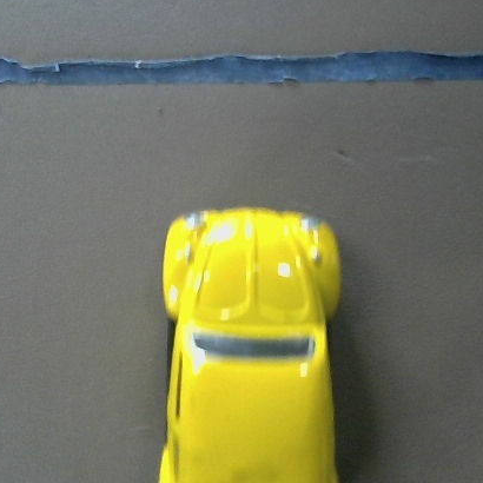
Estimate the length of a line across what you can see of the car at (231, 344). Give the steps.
Real size ≈ 3.6 cm
Edge pixels: (173, 344), (327, 346)
Size in the image = √((327 − 173)² + (346 − 344)²) = 154 px
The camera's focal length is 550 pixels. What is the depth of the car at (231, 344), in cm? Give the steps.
Distance from the camera = focal length × real size / size in the image = 550 × 3.6 / 154 = 12.9 cm
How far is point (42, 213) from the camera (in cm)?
17.3
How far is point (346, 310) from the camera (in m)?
0.16
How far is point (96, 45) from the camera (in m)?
0.18
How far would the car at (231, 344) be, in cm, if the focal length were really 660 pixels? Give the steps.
Distance from the camera = focal length × real size / size in the image = 660 × 3.6 / 154 = 15.4 cm
